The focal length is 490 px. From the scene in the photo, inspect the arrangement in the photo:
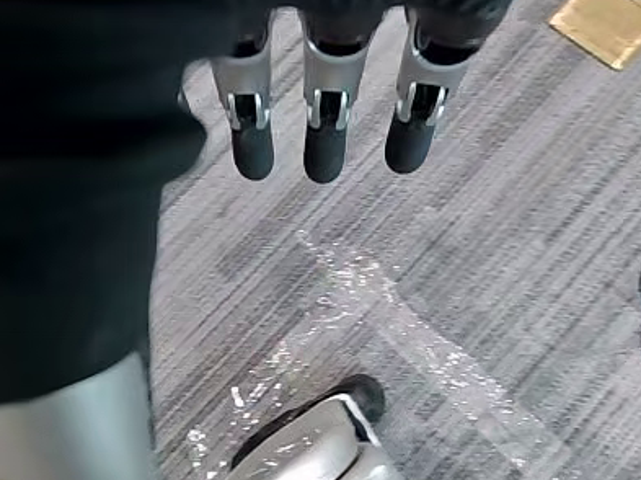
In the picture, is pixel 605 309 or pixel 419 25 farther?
pixel 605 309

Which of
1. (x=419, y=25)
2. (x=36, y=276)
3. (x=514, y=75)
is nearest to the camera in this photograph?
(x=36, y=276)

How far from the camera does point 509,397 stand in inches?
23.10

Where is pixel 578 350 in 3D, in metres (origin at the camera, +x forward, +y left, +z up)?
(0.603, -0.309, -0.134)

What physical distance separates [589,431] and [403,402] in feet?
0.701

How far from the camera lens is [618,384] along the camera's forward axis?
0.589m

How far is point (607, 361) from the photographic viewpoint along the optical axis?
0.598m

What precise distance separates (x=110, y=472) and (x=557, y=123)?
0.737 m

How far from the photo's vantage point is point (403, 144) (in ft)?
0.580

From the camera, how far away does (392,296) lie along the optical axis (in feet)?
2.064

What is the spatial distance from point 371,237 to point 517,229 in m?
0.186

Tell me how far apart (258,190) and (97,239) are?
0.623 m

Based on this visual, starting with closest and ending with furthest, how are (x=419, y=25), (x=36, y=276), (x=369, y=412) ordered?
(x=36, y=276), (x=419, y=25), (x=369, y=412)

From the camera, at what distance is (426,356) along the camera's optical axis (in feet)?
1.981

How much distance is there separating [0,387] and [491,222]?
649mm

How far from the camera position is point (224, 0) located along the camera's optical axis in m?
0.064

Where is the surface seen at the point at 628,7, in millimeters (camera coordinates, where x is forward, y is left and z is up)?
(751, -430, 323)

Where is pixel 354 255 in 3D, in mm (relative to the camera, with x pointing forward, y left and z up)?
(647, -44, -21)

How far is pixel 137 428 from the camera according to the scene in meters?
0.080

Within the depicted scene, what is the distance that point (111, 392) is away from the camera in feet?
0.239

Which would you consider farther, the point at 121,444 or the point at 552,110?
the point at 552,110

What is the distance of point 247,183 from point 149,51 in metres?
0.632

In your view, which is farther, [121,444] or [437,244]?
[437,244]
